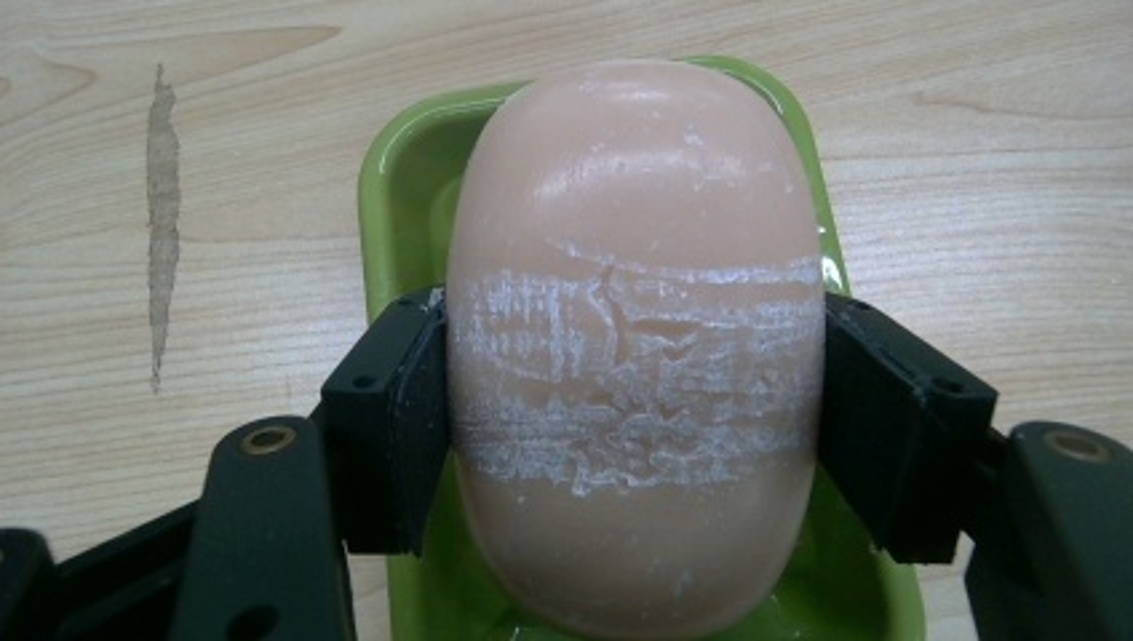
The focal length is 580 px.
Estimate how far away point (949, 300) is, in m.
0.143
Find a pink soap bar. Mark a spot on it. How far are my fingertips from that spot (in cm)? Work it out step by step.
Where the fingertips would meet: at (616, 359), depth ≈ 11.4 cm
Pink soap bar: at (637, 348), depth ≈ 7.3 cm
Forward = object depth − fingertip depth = 7.3 − 11.4 = -4.1 cm
Right of the fingertips ≈ -0.1 cm
Down from the fingertips ≈ -0.4 cm
Total distance = √(forward² + right² + down²) = √((-4.1)² + (-0.1)² + (-0.4)²) = 4.1 cm
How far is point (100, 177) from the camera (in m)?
0.161
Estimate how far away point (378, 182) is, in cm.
11.5
